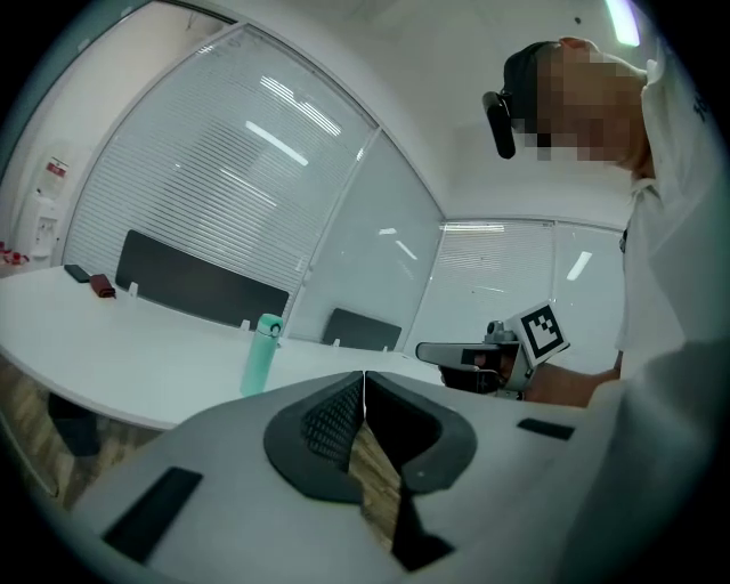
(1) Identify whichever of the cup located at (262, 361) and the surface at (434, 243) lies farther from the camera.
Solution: The surface at (434, 243).
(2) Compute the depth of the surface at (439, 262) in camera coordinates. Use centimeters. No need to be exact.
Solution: 179 cm.
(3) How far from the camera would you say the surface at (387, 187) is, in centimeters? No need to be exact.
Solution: 121 cm.
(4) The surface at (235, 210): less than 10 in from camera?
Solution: No.
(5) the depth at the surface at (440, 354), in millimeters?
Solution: 184 mm.
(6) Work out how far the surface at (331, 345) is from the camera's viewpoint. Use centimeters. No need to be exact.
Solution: 110 cm.
